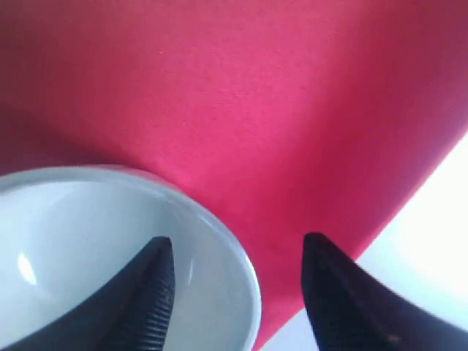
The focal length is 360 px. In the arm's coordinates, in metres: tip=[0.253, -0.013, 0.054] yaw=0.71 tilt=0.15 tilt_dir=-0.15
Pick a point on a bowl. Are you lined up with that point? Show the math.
Bowl: pixel (72, 242)
Where the gripper would land: (222, 174)
Gap right in the picture ≈ -0.070 m
Gap up in the picture ≈ -0.029 m
Picture right, in the arm's axes = (cos(yaw), sin(yaw)) = (cos(0.71), sin(0.71)) = (0.758, 0.652)
Picture up, in the arm's axes = (-sin(yaw), cos(yaw)) = (-0.652, 0.758)
Move = gap right · picture right + gap up · picture up = -0.070 · (0.758, 0.652) + (-0.029) · (-0.652, 0.758) = (-0.034, -0.068) m
Goal = tip + move = (0.253, -0.013) + (-0.034, -0.068) = (0.219, -0.081) m
Length of the move = √((-0.034)² + (-0.068)²) = 0.076 m
Lined up (within 0.02 m)? 0.076 ≥ 0.02, so no
